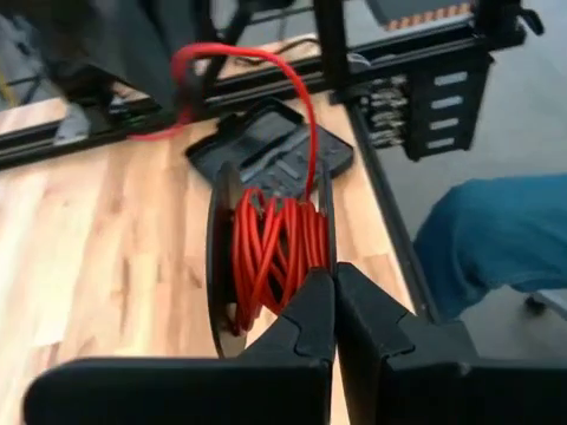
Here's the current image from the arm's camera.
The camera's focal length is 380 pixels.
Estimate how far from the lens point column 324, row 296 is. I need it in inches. 3.2
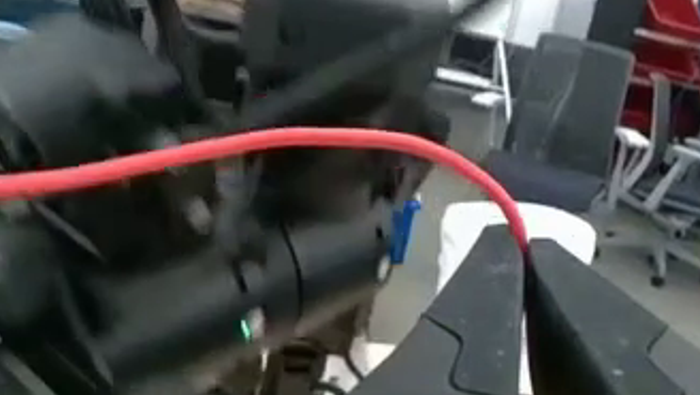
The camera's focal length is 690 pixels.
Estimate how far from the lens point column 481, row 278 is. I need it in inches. 3.4
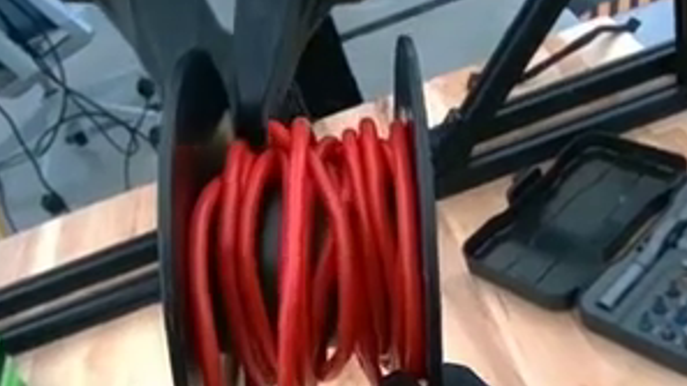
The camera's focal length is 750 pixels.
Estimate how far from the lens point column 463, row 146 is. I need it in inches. 23.7
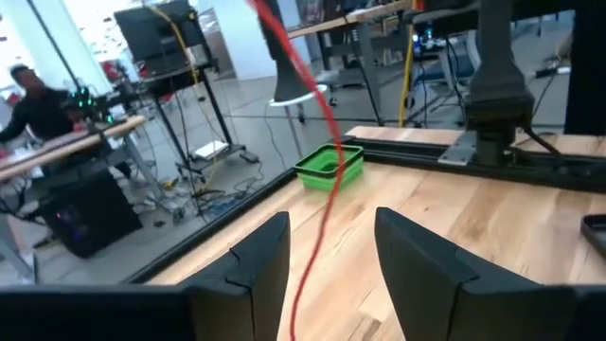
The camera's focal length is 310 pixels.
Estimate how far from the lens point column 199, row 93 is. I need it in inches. 113.4
